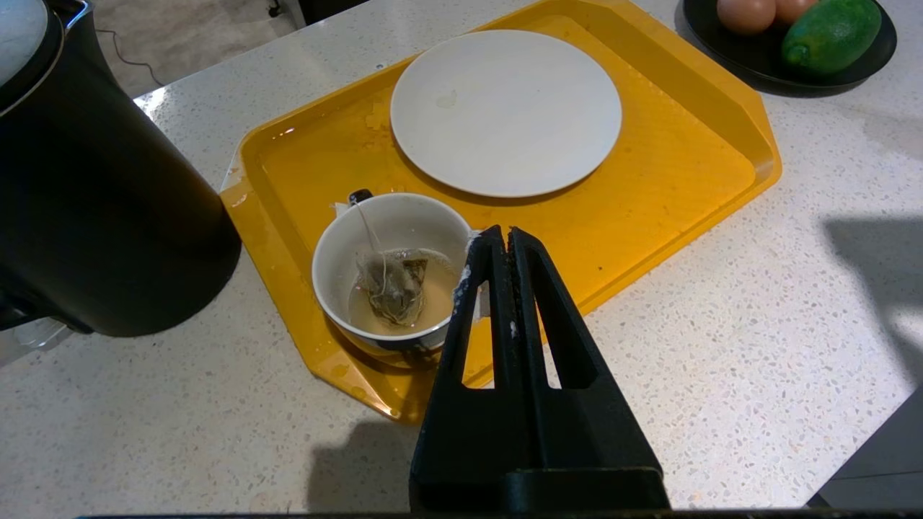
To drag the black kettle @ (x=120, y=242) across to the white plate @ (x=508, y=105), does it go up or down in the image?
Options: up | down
up
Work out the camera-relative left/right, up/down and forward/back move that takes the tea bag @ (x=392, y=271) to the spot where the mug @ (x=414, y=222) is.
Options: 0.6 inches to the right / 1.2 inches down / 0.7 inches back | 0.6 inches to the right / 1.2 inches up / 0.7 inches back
0.6 inches to the right / 1.2 inches up / 0.7 inches back
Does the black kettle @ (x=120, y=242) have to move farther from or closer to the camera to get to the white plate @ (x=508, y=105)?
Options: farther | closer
farther
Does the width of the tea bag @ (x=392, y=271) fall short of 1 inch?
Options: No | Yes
No
